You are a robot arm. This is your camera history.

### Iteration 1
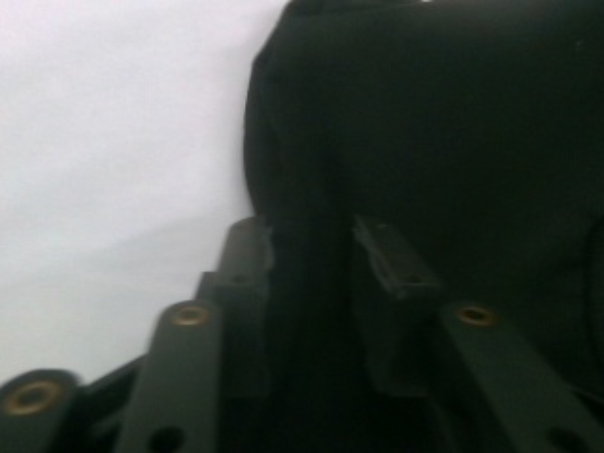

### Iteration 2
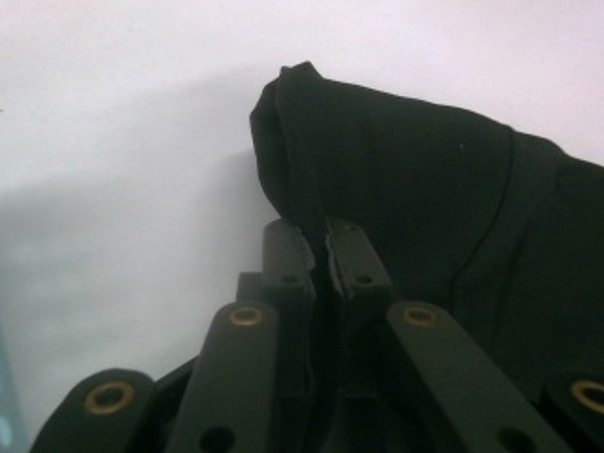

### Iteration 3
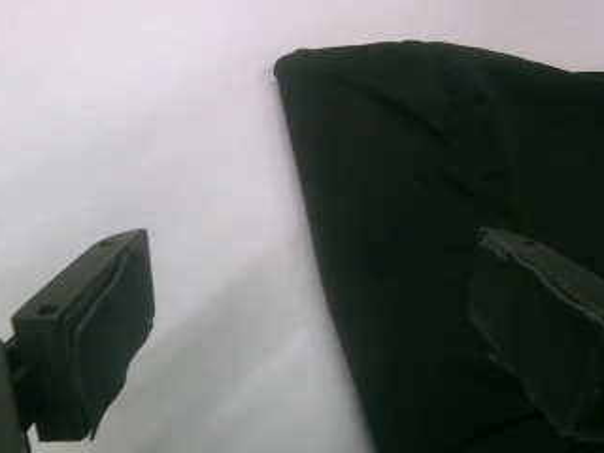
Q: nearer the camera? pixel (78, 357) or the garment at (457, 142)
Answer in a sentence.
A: Pixel (78, 357) is the nearer one.
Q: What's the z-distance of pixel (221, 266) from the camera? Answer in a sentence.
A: It's 5.8 in away.
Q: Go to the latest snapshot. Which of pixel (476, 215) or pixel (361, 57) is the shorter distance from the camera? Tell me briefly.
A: Looks like pixel (476, 215).
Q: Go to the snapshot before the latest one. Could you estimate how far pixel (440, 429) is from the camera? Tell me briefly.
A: Estimated at 2.1 in.
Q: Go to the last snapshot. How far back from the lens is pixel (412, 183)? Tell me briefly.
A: Close to 7.3 in.
